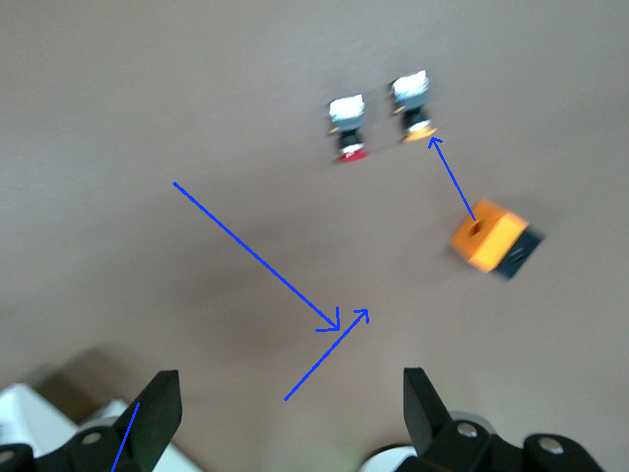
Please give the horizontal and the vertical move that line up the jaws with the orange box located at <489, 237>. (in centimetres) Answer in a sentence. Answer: To face the orange box located at <489, 237> head-on, the hand should translate 23.0 centimetres right and 2.4 centimetres up.
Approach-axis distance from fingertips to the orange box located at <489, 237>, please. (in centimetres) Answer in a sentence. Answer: In the gripper's forward direction, the gap from the tips to the orange box located at <489, 237> measures 31.3 centimetres.
